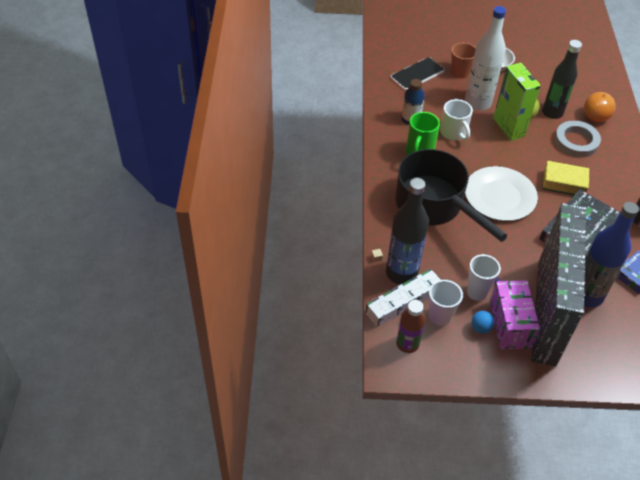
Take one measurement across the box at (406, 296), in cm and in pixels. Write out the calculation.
Real size ≈ 18.4 cm
Opposite edges: (369, 317), (438, 278)
Size in pixels = √((438 − 369)² + (317 − 278)²) = 79 px
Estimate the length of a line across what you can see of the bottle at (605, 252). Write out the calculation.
Real size ≈ 7.5 cm
Opposite edges: (591, 245), (624, 262)
Size in pixels = √((624 − 591)² + (262 − 245)²) = 37 px
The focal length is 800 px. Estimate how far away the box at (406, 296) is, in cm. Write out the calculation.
Distance = focal length × real size ÷ size in pixels = 800 × 18.4 ÷ 79 = 186.3 cm
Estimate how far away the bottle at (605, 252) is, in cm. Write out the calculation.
Distance = focal length × real size ÷ size in pixels = 800 × 7.5 ÷ 37 = 162.2 cm
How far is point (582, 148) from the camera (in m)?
2.11
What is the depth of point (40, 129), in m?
3.31
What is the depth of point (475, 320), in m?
1.74
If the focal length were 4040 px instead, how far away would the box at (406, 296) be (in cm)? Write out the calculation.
Distance = focal length × real size ÷ size in pixels = 4040 × 18.4 ÷ 79 = 941.0 cm
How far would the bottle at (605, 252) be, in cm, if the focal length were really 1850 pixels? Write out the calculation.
Distance = focal length × real size ÷ size in pixels = 1850 × 7.5 ÷ 37 = 375.0 cm
